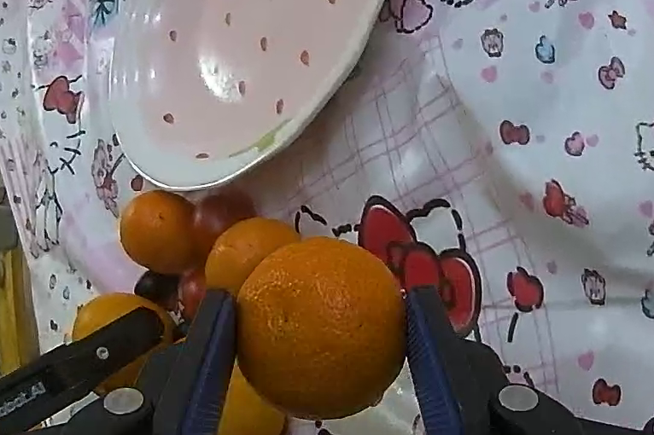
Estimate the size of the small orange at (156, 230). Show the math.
Physical size ≈ 3.9 cm
Edge pixels: (155, 190), (159, 272)
Size in pixels = √((159 - 155)² + (272 - 190)²) = 82 px
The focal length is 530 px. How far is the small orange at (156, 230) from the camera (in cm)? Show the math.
Depth = focal length × physical size / size in pixels = 530 × 3.9 / 82 = 25.2 cm
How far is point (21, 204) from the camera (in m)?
0.462
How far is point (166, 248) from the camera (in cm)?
23.8
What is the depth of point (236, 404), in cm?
18.8
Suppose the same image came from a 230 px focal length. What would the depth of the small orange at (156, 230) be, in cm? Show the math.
Depth = focal length × physical size / size in pixels = 230 × 3.9 / 82 = 10.9 cm
